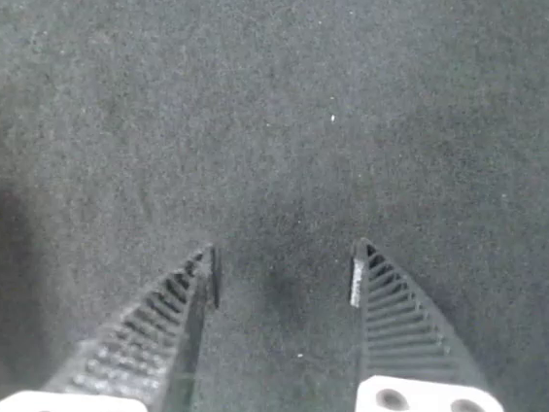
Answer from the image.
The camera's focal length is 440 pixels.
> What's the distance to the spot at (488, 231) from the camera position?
5.7 inches.
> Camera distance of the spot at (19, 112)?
5.8 inches, roughly.
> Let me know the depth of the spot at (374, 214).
Roughly 5.7 inches.
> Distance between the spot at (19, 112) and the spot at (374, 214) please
Looks like 4.8 inches.
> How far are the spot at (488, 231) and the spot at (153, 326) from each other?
roughly 4.3 inches
